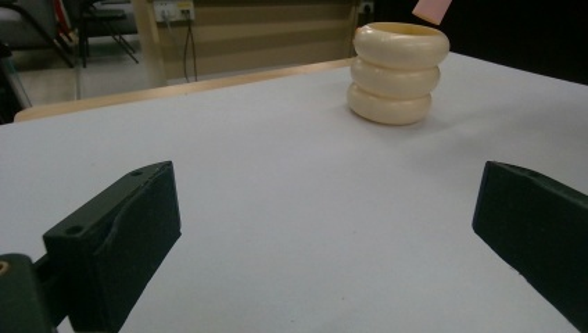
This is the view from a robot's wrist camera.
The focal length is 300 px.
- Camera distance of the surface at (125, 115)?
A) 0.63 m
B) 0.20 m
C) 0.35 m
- C)
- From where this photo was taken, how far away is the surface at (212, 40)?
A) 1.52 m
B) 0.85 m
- A)
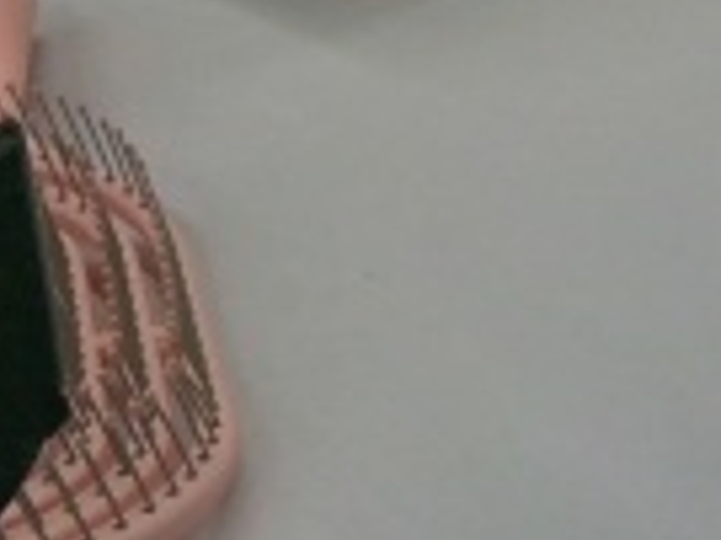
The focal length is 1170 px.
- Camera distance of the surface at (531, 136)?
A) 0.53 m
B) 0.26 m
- B)
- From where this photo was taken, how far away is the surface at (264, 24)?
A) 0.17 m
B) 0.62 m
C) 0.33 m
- C)
